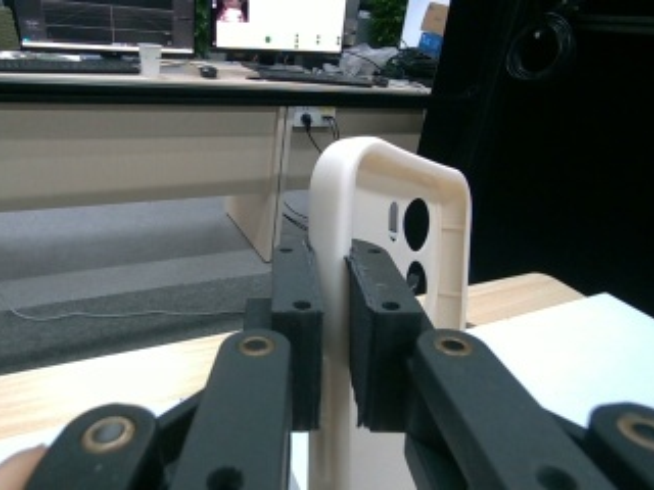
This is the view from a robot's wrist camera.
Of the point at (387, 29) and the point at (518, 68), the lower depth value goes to the point at (518, 68).
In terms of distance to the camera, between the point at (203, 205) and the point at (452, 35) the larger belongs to the point at (203, 205).
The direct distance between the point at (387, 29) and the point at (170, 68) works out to 1.63 meters.
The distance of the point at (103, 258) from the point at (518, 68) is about 1.66 meters.
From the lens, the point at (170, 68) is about 1.49 meters away.
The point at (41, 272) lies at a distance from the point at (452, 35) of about 1.66 meters.
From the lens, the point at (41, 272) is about 1.64 meters away.
